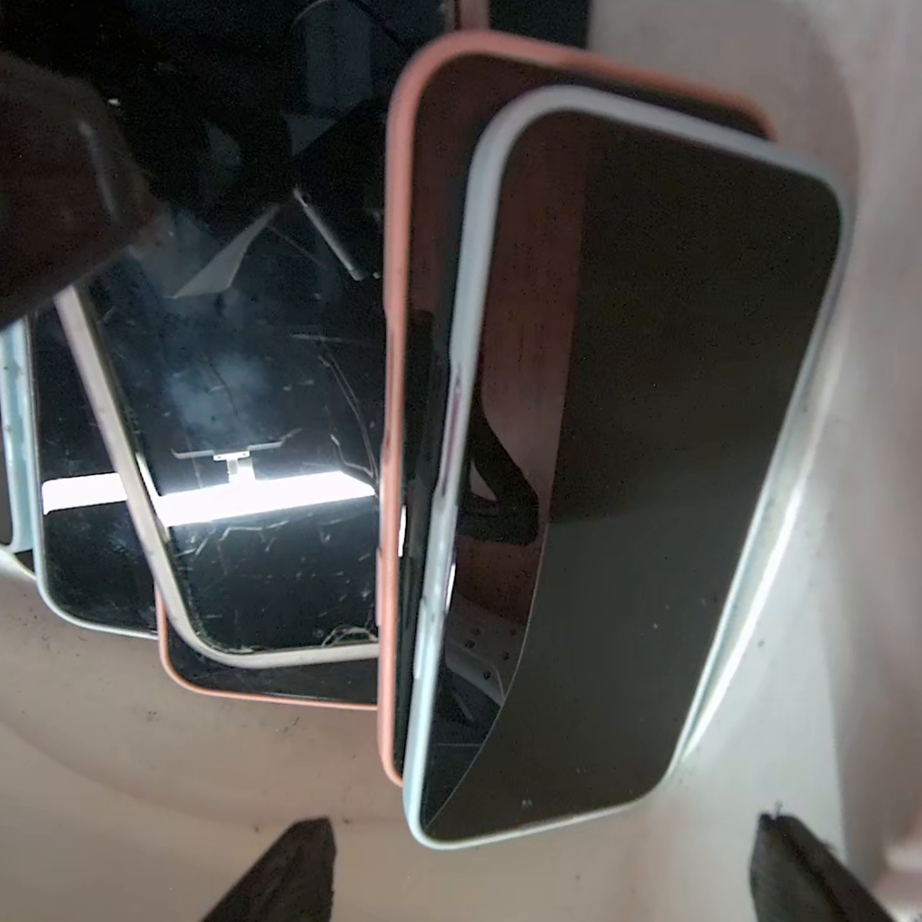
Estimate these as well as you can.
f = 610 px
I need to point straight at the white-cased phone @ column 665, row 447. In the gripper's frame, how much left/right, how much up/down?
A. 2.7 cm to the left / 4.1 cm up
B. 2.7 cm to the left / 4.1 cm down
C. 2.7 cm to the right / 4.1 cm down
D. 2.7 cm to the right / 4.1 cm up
D
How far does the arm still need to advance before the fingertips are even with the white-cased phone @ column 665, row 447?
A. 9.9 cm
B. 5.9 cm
B
